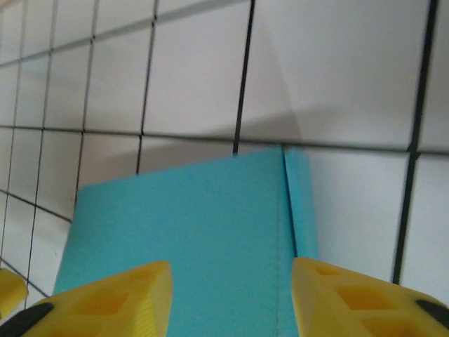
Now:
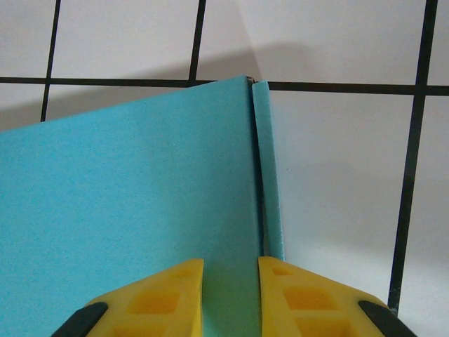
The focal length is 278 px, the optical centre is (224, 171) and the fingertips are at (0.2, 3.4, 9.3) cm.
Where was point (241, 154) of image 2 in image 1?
[276, 204]
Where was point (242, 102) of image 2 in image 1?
[277, 169]
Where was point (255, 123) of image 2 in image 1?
[288, 183]
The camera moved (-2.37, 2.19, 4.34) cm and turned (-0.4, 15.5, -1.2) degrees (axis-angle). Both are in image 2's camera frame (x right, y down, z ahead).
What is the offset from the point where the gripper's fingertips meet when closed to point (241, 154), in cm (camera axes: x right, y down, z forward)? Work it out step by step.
Match in image 1: (276, 204)
Lens distortion: small
Corrected for the turn = (276, 204) rotated by (0.4, -15.5, 1.2) degrees = (199, 202)
Shift in y = 202 - 154 = 48 px
Pixels from centre = 202 - 171 = 31 px
Depth = (focal length * move down - pixels from centre * move ahead) / shift = (278 * 2.19 - 31 * 4.34) / 48 = (608.82 - 134.54) / 48 = 474.28 / 48 = 9.9 cm
Right of the camera = (x - centre x) * depth / focal length = (241 - 224) * 9.9 / 278 = 0.6 cm
Down from the camera = (y - centre y) * depth / focal length = (154 - 171) * 9.9 / 278 = -0.6 cm
From the fingertips = (right, down, depth) - fingertips = (0.6, -0.6, 9.9) - (0.2, 3.4, 9.3) = (0.4, -4.0, 0.6) cm
Would the fingertips close on that exact spot? no
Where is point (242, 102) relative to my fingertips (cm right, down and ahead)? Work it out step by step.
Match in image 1: (277, 169)
Lens distortion: small
Corrected for the turn = (277, 169) rotated by (0.4, -15.5, 1.2) degrees = (201, 167)
Shift in y = 167 - 102 = 65 px
Pixels from centre = 167 - 171 = -4 px
Depth = (focal length * move down - pixels from centre * move ahead) / shift = (278 * 2.19 - (-4) * 4.34) / 65 = (608.82 - (-17.36)) / 65 = 626.18 / 65 = 9.6 cm
Right of the camera = (x - centre x) * depth / focal length = (242 - 224) * 9.6 / 278 = 0.6 cm
Down from the camera = (y - centre y) * depth / focal length = (102 - 171) * 9.6 / 278 = -2.4 cm
From the fingertips = (right, down, depth) - fingertips = (0.6, -2.4, 9.6) - (0.2, 3.4, 9.3) = (0.4, -5.8, 0.3) cm
Would the fingertips close on that exact spot? no
